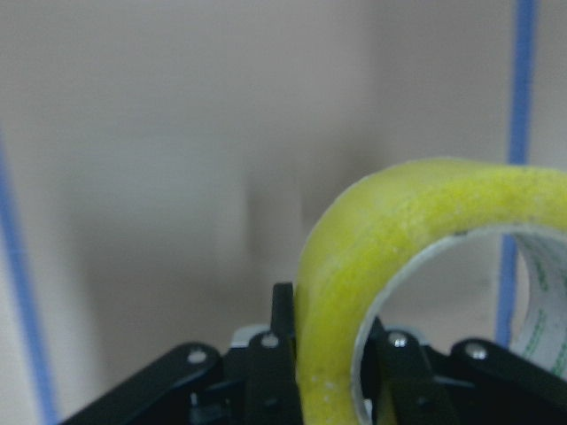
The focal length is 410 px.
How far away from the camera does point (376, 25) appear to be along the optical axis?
18.1cm

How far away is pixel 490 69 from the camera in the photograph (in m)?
0.187

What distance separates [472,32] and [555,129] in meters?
0.060

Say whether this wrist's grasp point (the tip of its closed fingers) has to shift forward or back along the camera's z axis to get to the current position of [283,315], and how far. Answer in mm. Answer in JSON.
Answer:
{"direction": "back", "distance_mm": 28}

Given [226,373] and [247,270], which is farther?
[247,270]

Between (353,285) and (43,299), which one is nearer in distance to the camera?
(353,285)

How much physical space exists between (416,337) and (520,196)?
4.7cm

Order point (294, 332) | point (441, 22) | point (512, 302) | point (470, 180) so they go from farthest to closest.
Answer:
point (512, 302), point (441, 22), point (294, 332), point (470, 180)

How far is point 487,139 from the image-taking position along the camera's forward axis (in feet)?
0.632

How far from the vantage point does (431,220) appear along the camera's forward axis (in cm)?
9.7

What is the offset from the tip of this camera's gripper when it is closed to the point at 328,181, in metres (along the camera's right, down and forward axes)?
(0.006, -0.052, 0.031)

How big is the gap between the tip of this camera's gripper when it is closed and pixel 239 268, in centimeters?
5.3

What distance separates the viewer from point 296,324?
0.399 feet

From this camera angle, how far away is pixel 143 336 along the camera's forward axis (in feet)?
0.658

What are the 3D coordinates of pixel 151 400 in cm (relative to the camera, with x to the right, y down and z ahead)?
(-3.0, 4.1, 9.0)

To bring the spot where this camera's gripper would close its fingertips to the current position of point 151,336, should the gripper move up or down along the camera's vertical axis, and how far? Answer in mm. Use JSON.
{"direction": "down", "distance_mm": 22}

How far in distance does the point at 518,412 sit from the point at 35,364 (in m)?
0.209

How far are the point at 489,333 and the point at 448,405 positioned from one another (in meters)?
0.147

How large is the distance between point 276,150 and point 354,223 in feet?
0.298

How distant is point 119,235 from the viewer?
0.192 metres

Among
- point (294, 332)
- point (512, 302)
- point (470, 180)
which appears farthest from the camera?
point (512, 302)

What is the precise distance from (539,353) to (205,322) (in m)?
0.143

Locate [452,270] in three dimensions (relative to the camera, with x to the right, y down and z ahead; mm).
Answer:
(77, 29, 199)

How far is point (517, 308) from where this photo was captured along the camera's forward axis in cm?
20.7

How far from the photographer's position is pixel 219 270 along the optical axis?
19.6 centimetres

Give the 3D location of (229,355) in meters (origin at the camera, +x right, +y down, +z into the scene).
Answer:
(-0.016, 0.038, 0.110)
